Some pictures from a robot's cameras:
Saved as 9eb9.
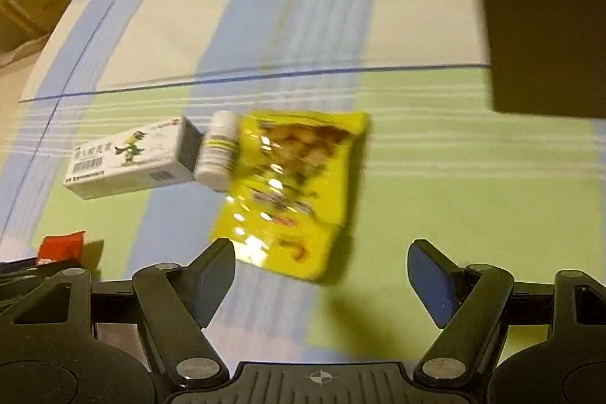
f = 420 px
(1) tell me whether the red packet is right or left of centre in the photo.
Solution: left
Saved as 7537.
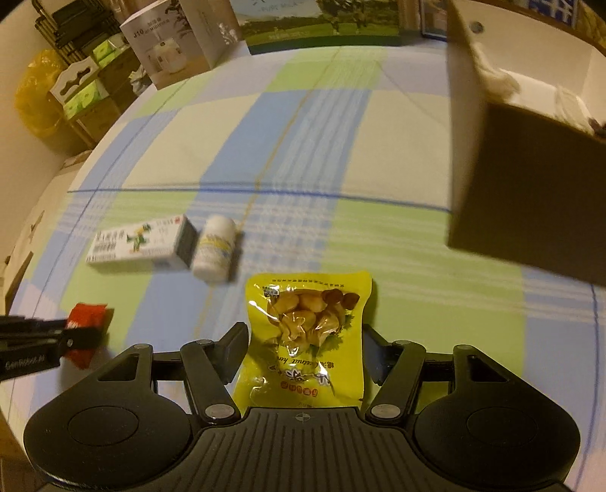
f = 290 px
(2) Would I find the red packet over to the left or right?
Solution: left
